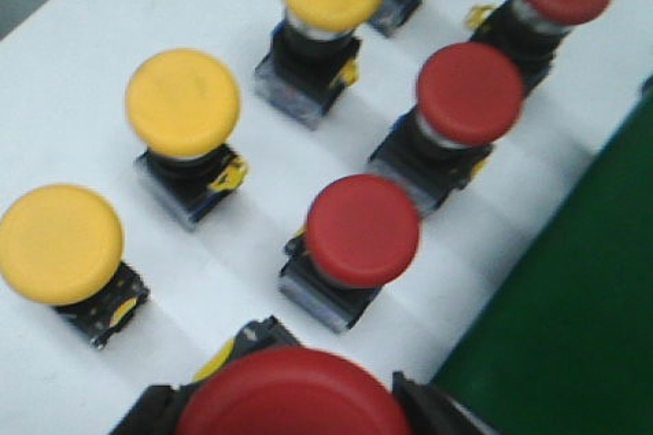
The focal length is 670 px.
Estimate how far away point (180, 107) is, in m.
0.223
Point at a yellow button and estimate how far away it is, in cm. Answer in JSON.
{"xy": [58, 236], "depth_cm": 20.7}
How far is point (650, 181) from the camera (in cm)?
23.7
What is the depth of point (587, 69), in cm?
33.1
